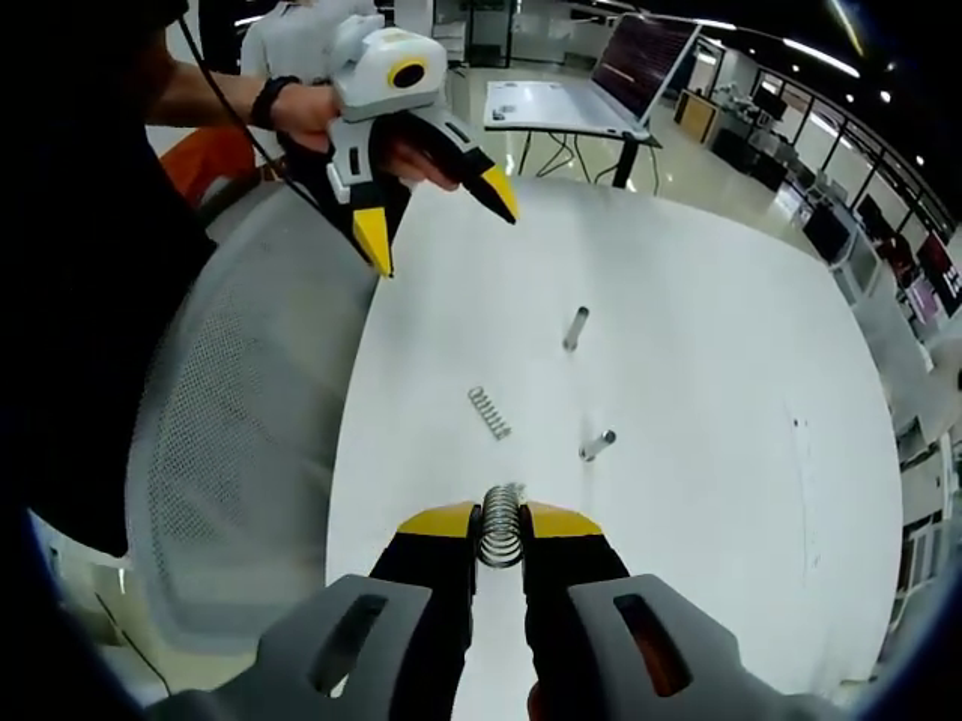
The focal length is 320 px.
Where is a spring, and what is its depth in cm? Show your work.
Pixel: (478, 398)
Endpoints: (472, 388), (505, 436)
Span in the image = √((505 − 472)² + (436 − 388)²) = 58 px
Real span ≈ 5.6 cm
Distance = focal length × real span ÷ span in the image = 320 × 5.6 ÷ 58 = 30.9 cm
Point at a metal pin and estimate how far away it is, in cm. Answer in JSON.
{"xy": [568, 344], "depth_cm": 32.7}
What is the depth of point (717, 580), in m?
0.211
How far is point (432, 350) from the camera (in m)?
0.327
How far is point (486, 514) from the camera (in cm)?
11.0
